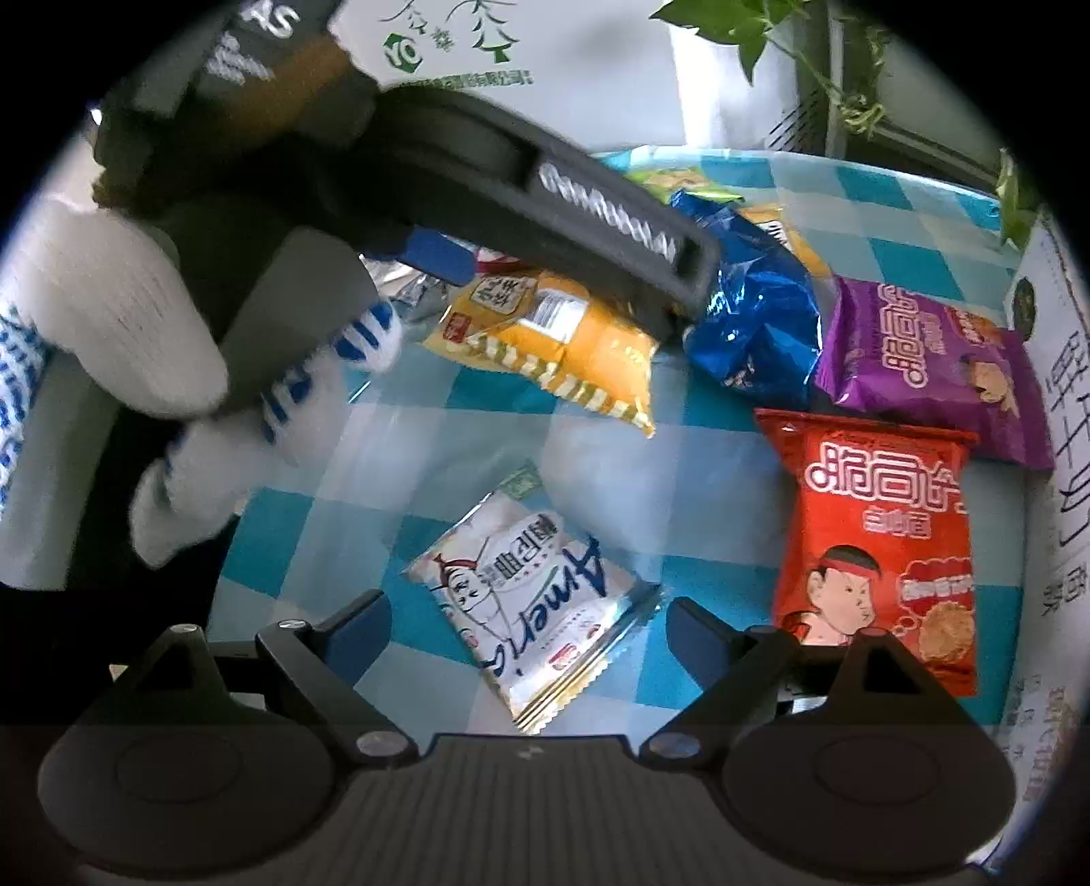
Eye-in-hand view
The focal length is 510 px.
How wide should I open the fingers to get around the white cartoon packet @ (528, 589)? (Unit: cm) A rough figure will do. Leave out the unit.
8
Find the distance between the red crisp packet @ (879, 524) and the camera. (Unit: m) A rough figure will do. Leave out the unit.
0.13
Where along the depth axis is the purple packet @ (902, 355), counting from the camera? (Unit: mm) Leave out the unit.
156
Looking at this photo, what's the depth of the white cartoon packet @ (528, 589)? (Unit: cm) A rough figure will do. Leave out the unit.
18
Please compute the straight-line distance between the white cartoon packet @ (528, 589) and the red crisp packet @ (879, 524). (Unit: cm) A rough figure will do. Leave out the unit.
12
